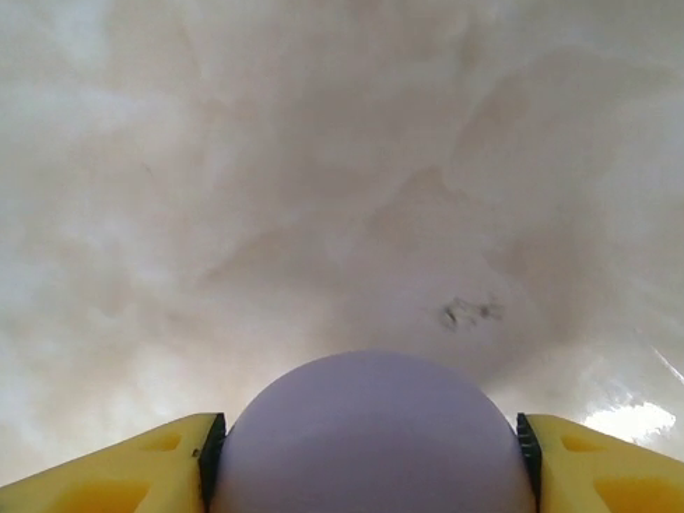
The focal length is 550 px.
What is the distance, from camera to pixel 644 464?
71 millimetres

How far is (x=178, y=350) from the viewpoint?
134 mm

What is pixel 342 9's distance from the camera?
110mm

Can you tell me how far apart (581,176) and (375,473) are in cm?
6.9

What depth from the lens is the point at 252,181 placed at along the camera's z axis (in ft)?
0.398

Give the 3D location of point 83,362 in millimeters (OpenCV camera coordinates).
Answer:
(-64, 26, 141)

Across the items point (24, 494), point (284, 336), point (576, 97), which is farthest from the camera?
point (284, 336)

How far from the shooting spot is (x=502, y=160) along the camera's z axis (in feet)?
0.356

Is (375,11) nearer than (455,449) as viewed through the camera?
No

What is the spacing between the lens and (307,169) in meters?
0.118

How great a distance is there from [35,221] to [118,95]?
1.50 inches

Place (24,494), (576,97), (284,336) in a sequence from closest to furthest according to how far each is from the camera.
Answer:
(24,494), (576,97), (284,336)

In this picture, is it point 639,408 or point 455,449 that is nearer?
point 455,449

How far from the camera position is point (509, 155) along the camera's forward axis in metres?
0.108

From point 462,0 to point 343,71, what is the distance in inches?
1.07

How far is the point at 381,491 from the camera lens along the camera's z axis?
74 mm

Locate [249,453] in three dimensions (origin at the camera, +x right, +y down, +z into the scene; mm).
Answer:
(-13, 28, 79)

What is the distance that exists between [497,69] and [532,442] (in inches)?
2.72

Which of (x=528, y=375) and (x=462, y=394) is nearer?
(x=462, y=394)

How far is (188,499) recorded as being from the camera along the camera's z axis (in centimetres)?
7.1

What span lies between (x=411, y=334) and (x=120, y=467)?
0.211 ft

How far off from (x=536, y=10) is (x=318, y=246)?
6.5 cm

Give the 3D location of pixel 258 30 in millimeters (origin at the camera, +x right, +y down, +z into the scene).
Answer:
(-18, -48, 115)
